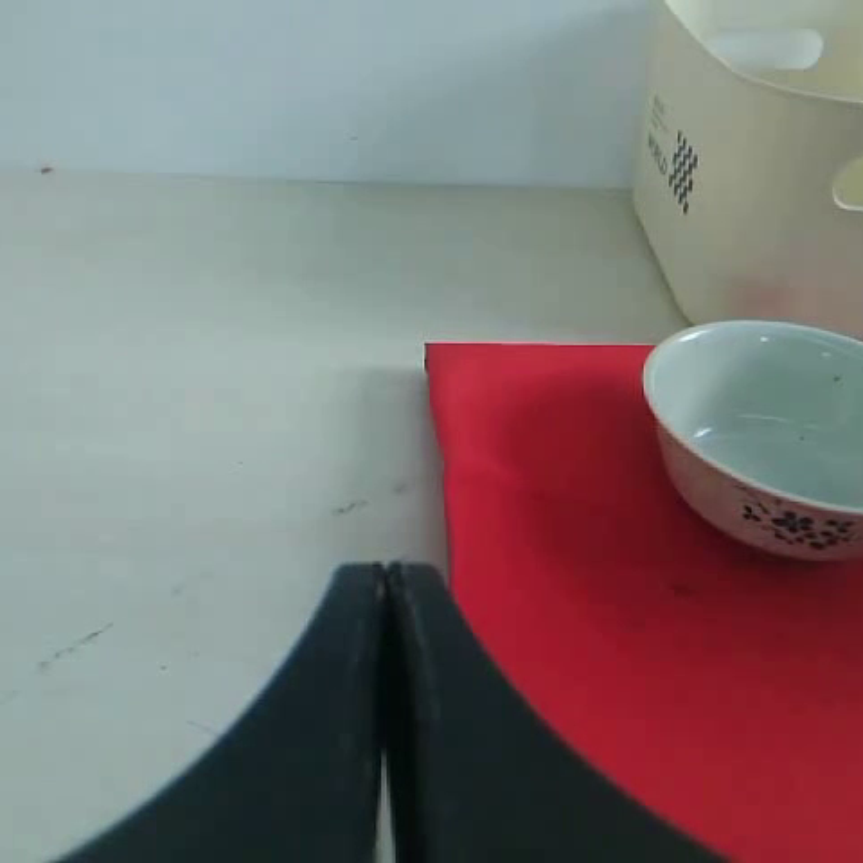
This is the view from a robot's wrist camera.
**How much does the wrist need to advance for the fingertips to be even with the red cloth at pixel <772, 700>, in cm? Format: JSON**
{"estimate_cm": 14.7}

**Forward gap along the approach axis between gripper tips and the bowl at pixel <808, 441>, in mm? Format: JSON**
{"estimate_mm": 263}

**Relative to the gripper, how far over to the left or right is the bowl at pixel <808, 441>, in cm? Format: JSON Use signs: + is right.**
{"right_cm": 18.7}

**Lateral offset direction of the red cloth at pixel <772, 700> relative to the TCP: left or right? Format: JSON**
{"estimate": "right"}

